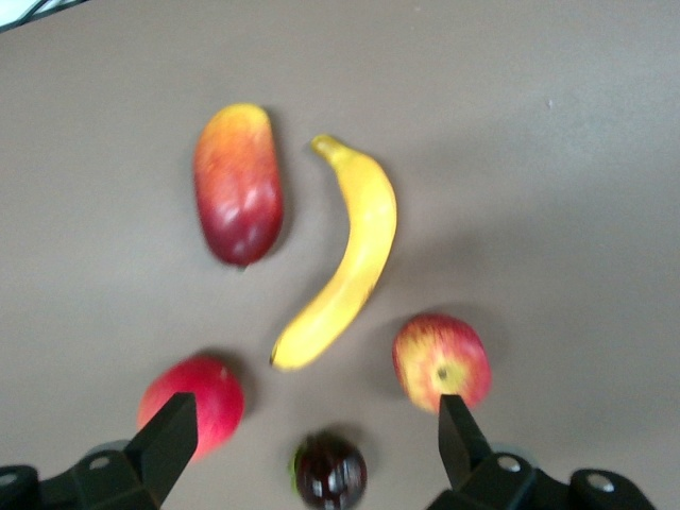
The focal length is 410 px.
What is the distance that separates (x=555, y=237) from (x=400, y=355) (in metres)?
0.16

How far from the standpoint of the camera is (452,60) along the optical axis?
1.069 ft

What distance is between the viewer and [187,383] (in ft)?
1.02

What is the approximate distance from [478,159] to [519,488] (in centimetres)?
28.3

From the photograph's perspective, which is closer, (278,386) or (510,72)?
(510,72)

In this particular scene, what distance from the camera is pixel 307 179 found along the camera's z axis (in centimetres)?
34.1

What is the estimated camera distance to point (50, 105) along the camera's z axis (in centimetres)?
33.9

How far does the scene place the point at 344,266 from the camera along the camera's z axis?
1.029ft

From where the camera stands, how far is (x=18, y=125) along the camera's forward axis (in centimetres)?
34.2

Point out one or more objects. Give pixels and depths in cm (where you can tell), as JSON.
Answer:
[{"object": "plain red round fruit", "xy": [202, 404]}, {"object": "banana", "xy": [345, 267], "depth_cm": 31.3}]

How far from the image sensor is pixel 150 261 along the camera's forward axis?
353mm

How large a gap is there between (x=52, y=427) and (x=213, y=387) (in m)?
0.19

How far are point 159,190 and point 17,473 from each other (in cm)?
28.1

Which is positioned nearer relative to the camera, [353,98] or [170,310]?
[353,98]

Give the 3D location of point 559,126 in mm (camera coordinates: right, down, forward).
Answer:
(174, -107, 329)

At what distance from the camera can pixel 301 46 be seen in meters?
0.33

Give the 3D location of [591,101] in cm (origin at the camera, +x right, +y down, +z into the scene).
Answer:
(19.8, -12.6, 32.6)
